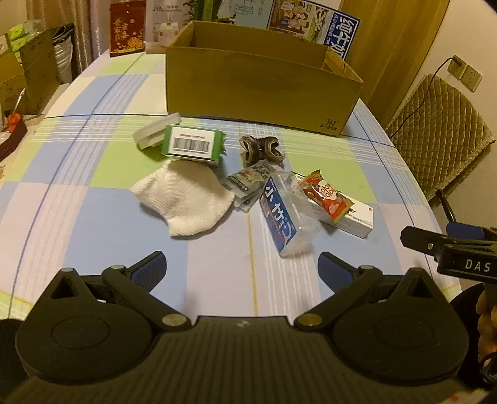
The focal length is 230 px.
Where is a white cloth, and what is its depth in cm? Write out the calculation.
Location: (183, 191)
Endpoints: (161, 168), (212, 226)
Apparent size = √((212 − 161)² + (226 − 168)²) = 77 px
Actual size ≈ 8.6 cm
Distance from the camera = focal length × actual size ÷ apparent size = 230 × 8.6 ÷ 77 = 25.7 cm
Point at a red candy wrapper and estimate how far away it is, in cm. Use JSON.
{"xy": [314, 187], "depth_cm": 27.9}
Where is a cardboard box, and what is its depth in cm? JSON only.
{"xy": [223, 70], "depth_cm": 32.3}
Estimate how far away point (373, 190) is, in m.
0.363
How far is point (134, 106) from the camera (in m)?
0.390
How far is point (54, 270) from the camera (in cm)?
19.0
